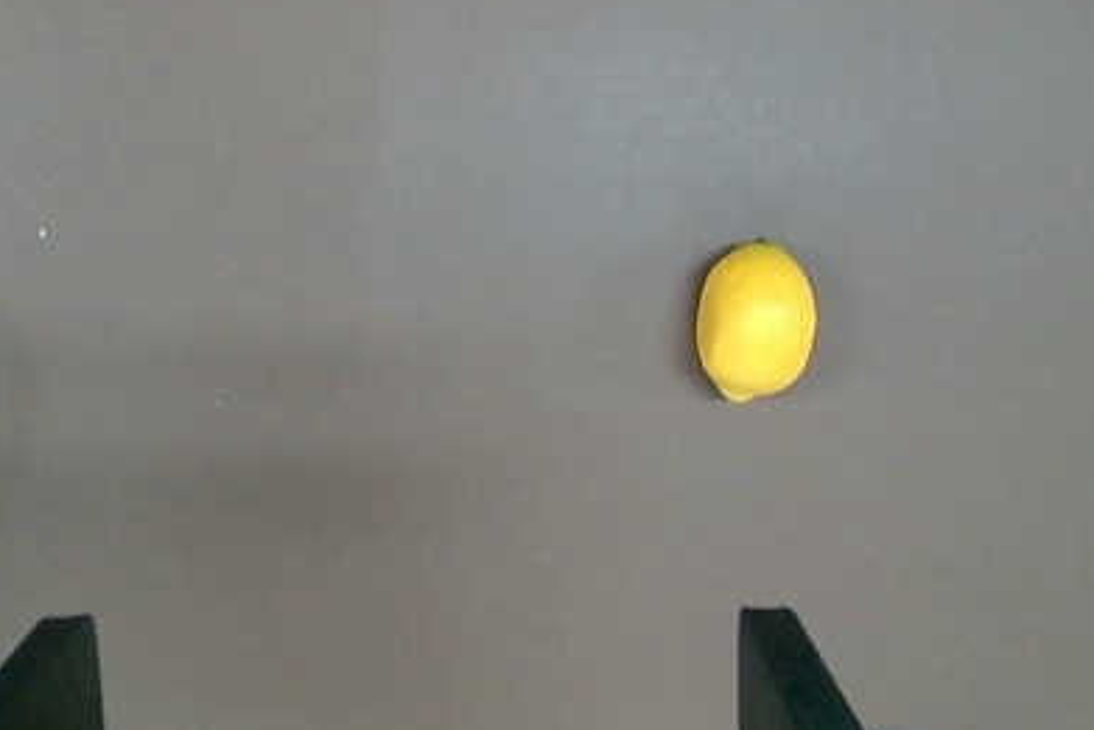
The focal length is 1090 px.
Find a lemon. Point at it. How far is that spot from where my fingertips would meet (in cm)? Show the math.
Where the fingertips would meet: at (419, 630), depth ≈ 16.4 cm
Lemon: at (754, 317), depth ≈ 58.9 cm
Ahead = object depth - fingertip depth = 58.9 - 16.4 = 42.5 cm
Right of the fingertips ≈ 15.4 cm
Down from the fingertips ≈ -1.6 cm
Straight-line distance = √(ahead² + right² + down²) = √(42.5² + 15.4² + (-1.6)²) = 45.2 cm
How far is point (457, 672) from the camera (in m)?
0.65
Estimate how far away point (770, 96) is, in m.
0.64
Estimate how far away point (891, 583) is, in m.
0.65
